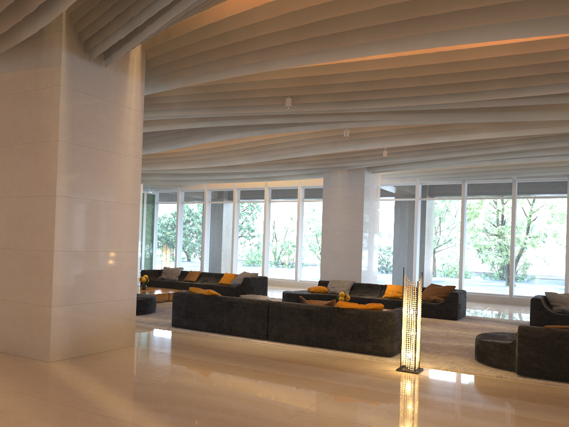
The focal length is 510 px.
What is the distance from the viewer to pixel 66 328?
5.90m

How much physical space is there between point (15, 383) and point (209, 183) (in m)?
15.1

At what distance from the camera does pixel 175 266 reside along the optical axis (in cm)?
2026

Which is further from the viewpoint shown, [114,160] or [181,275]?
[181,275]

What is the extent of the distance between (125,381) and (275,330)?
8.69 feet

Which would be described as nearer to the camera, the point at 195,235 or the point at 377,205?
the point at 377,205

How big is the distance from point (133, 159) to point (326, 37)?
116 inches

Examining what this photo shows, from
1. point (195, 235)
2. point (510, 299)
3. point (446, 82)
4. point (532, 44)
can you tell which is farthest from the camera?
point (195, 235)

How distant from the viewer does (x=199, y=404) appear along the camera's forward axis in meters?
4.35

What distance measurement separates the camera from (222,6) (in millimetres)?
5872

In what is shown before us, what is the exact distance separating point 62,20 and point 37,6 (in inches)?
38.6

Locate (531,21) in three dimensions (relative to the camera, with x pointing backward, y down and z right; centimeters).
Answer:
(-498, -186, 239)

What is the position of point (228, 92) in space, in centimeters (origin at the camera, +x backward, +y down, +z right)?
(-810, -188, -88)

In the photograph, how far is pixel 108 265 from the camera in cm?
643

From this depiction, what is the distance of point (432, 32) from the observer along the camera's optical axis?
5.35m

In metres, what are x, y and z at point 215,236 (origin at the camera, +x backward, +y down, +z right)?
(-19.63, 0.88, -2.64)

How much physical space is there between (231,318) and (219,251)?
12.0m

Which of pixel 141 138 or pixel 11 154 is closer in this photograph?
pixel 11 154

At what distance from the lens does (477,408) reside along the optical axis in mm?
4429

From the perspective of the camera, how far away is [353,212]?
45.6 feet

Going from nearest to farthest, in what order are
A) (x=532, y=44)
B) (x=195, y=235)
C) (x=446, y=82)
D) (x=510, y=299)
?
1. (x=532, y=44)
2. (x=446, y=82)
3. (x=510, y=299)
4. (x=195, y=235)

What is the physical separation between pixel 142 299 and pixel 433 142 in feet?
20.8

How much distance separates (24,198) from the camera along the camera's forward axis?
20.1 ft
